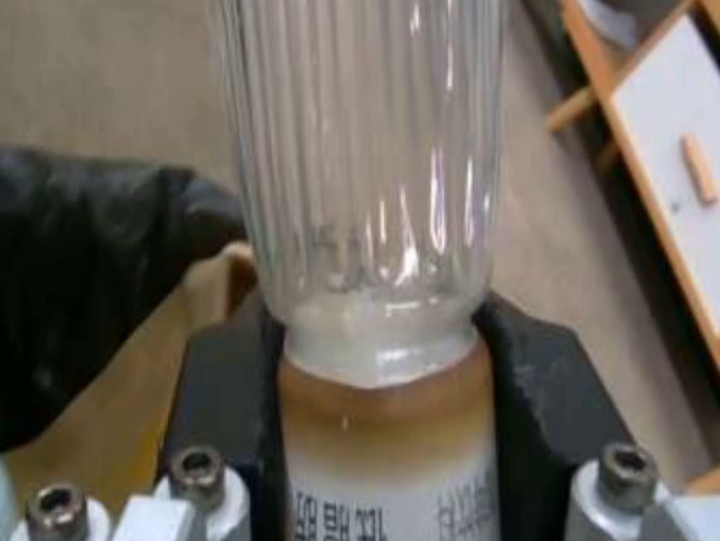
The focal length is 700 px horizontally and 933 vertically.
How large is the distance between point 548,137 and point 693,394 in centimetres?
52.5

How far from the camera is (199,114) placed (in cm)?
92.3

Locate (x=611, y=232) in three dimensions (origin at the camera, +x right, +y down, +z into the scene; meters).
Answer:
(0.565, -0.061, 1.630)

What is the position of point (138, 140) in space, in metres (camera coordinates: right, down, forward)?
(-0.268, -0.117, 0.831)

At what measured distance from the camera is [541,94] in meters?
1.747

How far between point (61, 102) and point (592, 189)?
125.0cm

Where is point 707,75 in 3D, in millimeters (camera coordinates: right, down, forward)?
(665, -278, 1408)

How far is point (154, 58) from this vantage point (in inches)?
36.15

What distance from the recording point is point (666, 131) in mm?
1438

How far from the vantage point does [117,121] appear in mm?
824

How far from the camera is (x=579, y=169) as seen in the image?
1680 millimetres

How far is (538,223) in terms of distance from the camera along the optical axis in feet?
4.678

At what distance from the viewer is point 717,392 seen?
1584mm

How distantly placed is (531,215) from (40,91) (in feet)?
3.133

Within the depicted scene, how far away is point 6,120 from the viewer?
71.7 centimetres

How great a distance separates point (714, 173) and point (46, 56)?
116.6cm
